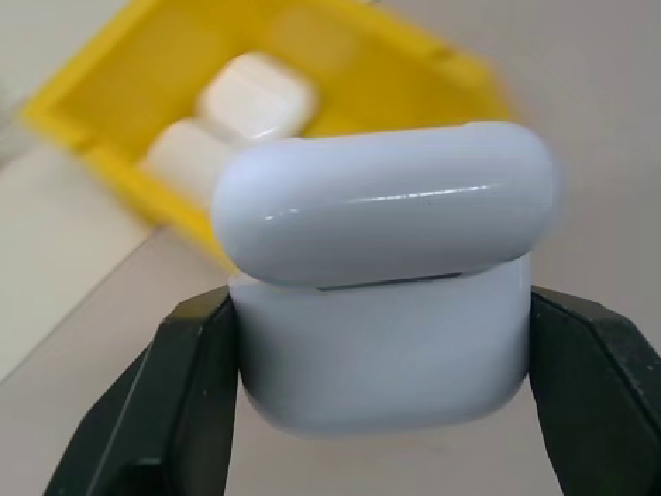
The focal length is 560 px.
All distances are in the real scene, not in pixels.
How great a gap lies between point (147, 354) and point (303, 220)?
28 millimetres

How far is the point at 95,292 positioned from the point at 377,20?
16.5 centimetres

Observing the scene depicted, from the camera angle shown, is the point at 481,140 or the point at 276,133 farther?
the point at 276,133

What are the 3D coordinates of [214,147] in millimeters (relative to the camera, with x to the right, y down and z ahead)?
(-52, -45, 253)

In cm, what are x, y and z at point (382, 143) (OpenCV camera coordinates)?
(0.8, -1.5, 8.1)

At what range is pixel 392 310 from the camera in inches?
3.42

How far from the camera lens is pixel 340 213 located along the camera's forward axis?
0.253ft

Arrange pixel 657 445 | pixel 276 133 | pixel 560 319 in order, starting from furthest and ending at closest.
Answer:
pixel 276 133 > pixel 560 319 > pixel 657 445

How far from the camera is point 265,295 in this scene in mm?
87

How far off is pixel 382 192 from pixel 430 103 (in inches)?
5.84

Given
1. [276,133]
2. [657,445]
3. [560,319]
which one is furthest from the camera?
[276,133]

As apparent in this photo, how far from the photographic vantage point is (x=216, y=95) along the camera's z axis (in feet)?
0.841

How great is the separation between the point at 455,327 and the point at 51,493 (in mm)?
60

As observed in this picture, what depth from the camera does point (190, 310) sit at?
8.7 centimetres

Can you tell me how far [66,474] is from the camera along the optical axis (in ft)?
0.198

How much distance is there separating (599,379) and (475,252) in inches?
0.93

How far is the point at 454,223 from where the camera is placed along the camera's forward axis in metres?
0.078

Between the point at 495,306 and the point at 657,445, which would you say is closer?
the point at 657,445

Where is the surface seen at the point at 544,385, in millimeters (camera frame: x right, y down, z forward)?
(35, 22, 88)

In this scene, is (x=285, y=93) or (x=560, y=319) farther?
(x=285, y=93)

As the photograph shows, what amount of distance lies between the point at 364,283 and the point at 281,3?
6.81 inches

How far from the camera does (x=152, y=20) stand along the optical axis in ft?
0.738

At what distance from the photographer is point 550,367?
87mm
